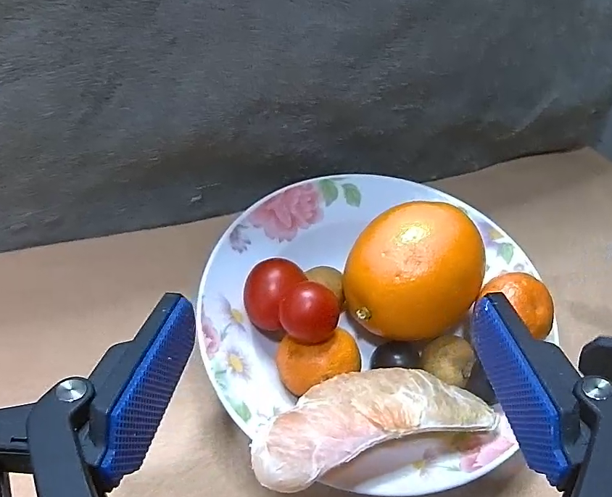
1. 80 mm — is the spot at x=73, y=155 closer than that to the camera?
no
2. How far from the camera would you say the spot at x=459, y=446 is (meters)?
around 0.174 m
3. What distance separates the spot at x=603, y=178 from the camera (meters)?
around 0.349 m
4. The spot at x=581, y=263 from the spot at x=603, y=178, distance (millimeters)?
around 129 mm
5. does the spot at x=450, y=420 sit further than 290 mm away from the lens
no
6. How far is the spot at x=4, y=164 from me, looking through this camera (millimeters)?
around 184 mm
